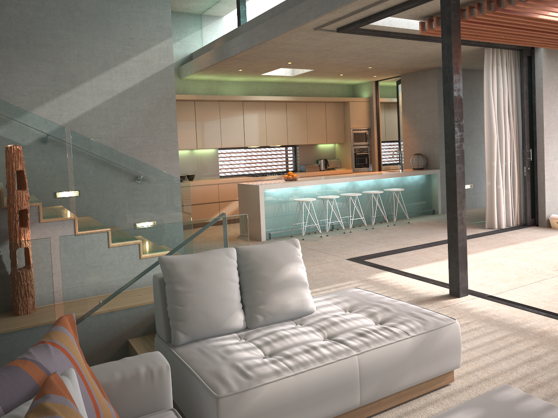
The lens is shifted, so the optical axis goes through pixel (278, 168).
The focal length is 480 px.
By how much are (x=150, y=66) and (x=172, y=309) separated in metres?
4.79

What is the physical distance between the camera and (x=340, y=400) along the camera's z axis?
2.43 m

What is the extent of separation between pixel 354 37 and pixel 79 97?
12.4 feet

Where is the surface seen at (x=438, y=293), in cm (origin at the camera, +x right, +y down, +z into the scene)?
(154, 121, 467)

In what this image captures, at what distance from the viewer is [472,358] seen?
3.23m

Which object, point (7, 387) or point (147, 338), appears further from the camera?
point (147, 338)

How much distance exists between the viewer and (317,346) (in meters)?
2.55

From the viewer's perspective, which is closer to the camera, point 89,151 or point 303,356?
point 303,356

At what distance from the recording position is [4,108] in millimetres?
4724

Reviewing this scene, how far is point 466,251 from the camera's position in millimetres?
4529

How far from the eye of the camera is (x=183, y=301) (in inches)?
106

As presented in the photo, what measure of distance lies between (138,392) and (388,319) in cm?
158

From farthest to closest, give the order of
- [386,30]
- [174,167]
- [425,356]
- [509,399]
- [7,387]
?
[174,167], [386,30], [425,356], [509,399], [7,387]

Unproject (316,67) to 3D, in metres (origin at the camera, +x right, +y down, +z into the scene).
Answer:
(0.69, -1.89, 8.96)

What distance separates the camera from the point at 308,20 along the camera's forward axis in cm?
567

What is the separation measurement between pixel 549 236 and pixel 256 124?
5734mm

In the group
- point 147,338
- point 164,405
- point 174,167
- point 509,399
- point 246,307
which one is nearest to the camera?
point 164,405

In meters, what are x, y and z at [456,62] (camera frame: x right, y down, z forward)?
(1.63, -0.97, 4.43)

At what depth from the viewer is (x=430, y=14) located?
5.63 metres

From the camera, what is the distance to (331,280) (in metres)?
5.29

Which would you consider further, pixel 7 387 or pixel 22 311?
pixel 22 311

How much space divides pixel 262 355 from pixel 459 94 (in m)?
3.09

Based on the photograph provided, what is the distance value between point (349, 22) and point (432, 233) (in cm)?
374
